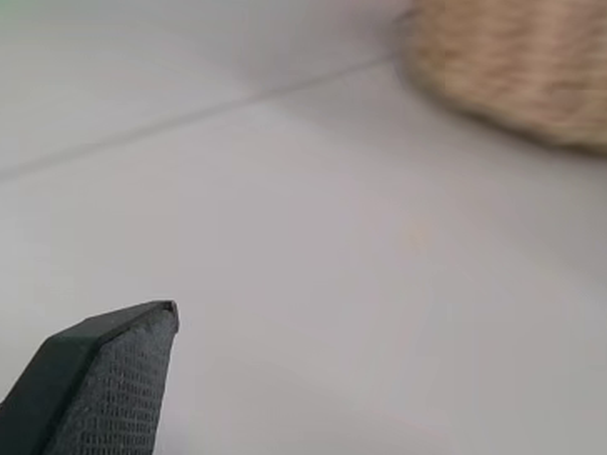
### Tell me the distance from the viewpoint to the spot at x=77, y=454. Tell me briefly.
The spot at x=77, y=454 appears at a camera distance of 6.7 centimetres.

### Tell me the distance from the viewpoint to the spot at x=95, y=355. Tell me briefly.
The spot at x=95, y=355 appears at a camera distance of 7.5 centimetres.

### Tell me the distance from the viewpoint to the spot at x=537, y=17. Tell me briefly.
The spot at x=537, y=17 appears at a camera distance of 33.9 centimetres.

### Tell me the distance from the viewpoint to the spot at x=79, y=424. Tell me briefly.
The spot at x=79, y=424 appears at a camera distance of 6.8 centimetres.

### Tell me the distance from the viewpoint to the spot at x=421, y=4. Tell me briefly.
The spot at x=421, y=4 appears at a camera distance of 39.8 centimetres.

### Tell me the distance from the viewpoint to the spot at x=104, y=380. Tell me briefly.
The spot at x=104, y=380 appears at a camera distance of 7.5 centimetres.

